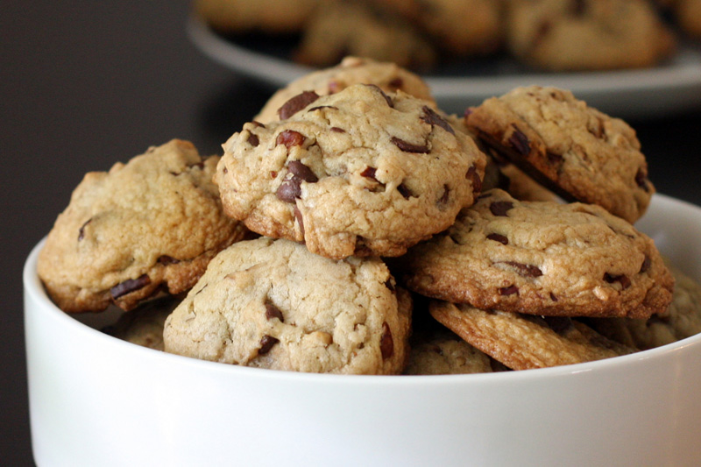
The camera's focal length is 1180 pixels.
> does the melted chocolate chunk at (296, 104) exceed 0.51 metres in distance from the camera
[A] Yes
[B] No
[B] No
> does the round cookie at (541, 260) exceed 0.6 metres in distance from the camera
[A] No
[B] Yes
[A] No
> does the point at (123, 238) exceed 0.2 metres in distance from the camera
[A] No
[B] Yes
[B] Yes
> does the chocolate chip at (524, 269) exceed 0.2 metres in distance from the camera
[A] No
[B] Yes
[B] Yes
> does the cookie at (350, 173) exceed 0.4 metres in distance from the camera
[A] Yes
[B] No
[B] No
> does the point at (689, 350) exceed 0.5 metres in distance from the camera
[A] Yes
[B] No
[B] No
